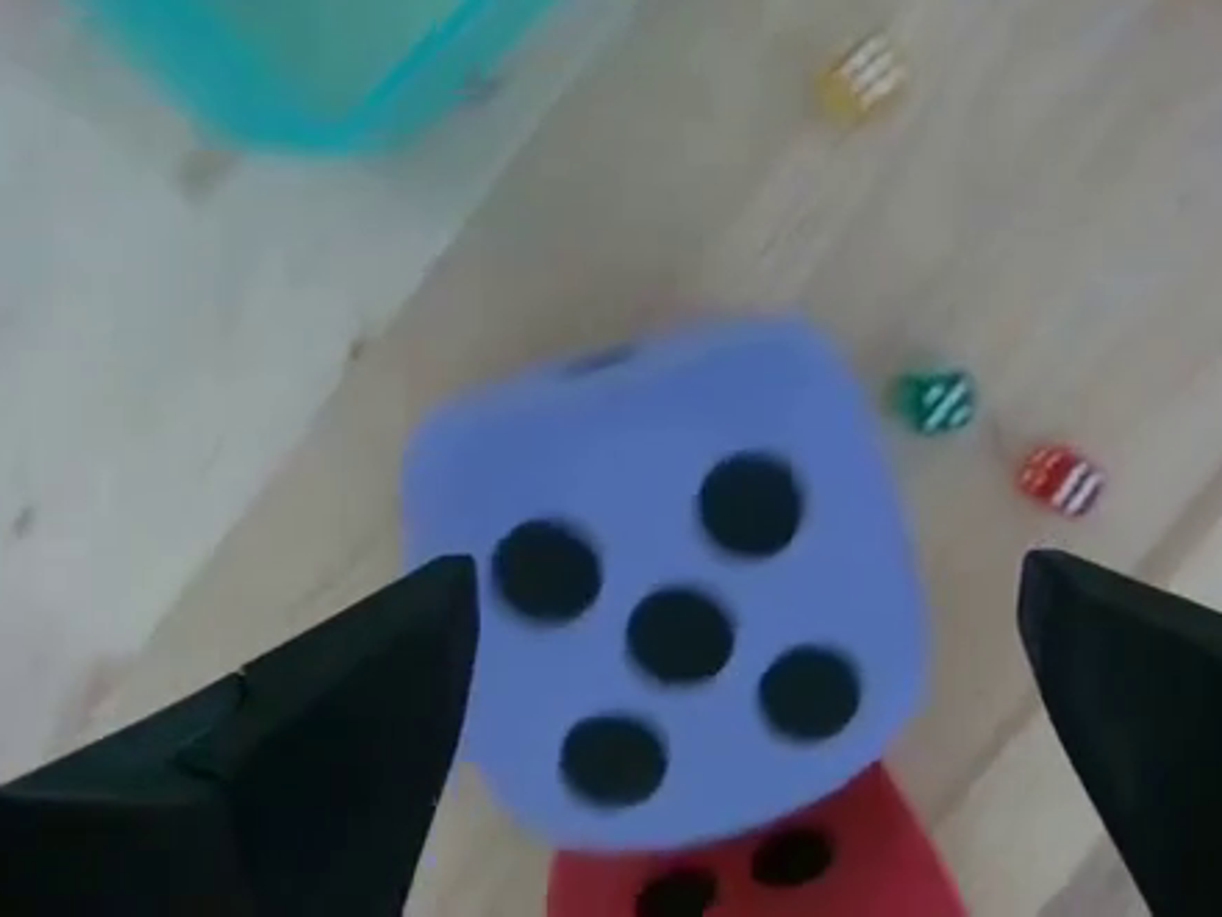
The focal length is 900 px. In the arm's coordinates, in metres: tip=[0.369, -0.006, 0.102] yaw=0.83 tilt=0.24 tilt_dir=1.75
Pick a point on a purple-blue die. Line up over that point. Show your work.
Purple-blue die: pixel (673, 571)
Going straight down, the gripper lands at: (707, 525)
Offset right in the picture ≈ -0.005 m
Offset up in the picture ≈ -0.007 m
Picture right, in the arm's axes = (cos(yaw), sin(yaw)) = (cos(0.83), sin(0.83)) = (0.675, 0.738)
Picture up, in the arm's axes = (-sin(yaw), cos(yaw)) = (-0.738, 0.675)
Move = offset right × picture right + offset up × picture up = -0.005 × (0.675, 0.738) + (-0.007) × (-0.738, 0.675) = (0.002, -0.008) m
Goal = tip + move = (0.369, -0.006) + (0.002, -0.008) = (0.371, -0.014) m
Length of the move = √(0.002² + (-0.008)²) = 0.008 m
Lined up before moving (within 0.02 m)? 0.008 < 0.02, so yes
